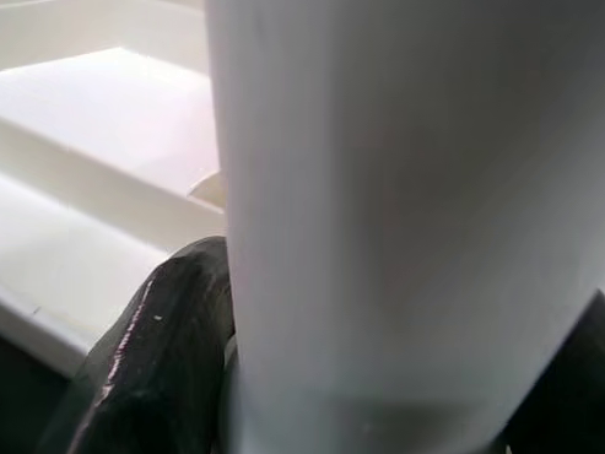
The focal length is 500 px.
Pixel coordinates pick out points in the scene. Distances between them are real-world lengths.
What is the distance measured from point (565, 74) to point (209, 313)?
50 millimetres

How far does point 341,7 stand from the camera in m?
0.045

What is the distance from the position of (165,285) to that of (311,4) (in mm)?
41

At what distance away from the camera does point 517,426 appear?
63mm

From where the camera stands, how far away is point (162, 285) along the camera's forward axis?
0.067 m

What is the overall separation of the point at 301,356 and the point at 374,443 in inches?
0.53

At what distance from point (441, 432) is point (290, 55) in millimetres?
46

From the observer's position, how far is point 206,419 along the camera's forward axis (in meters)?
0.066

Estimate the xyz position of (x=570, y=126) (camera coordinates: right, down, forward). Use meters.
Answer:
(0.027, -0.010, 0.049)

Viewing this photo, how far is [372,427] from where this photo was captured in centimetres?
5.8

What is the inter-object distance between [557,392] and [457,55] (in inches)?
1.61

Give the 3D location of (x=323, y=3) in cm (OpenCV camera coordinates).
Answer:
(0.2, -2.1, 4.5)

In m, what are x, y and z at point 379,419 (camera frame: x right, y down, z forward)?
(0.009, 0.022, 0.057)

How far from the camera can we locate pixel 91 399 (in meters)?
0.057

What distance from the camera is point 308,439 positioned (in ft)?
0.198

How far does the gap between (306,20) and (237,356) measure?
0.148 ft

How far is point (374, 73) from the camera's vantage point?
0.154 ft

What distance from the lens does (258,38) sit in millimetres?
51
